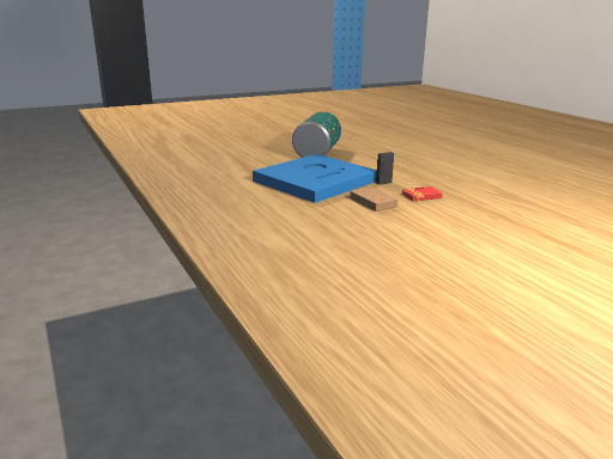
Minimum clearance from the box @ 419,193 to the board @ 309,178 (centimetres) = 7 centimetres
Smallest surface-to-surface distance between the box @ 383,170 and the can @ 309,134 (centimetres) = 14 centimetres
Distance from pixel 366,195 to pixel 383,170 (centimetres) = 10 centimetres
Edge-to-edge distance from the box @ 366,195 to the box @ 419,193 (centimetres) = 4 centimetres
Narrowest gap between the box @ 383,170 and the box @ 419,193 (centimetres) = 6 centimetres
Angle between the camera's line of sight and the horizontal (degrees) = 23 deg
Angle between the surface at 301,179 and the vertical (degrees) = 89 deg
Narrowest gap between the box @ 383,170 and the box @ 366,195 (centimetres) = 5 centimetres
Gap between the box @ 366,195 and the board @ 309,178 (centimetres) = 2 centimetres
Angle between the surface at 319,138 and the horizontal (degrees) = 89 deg
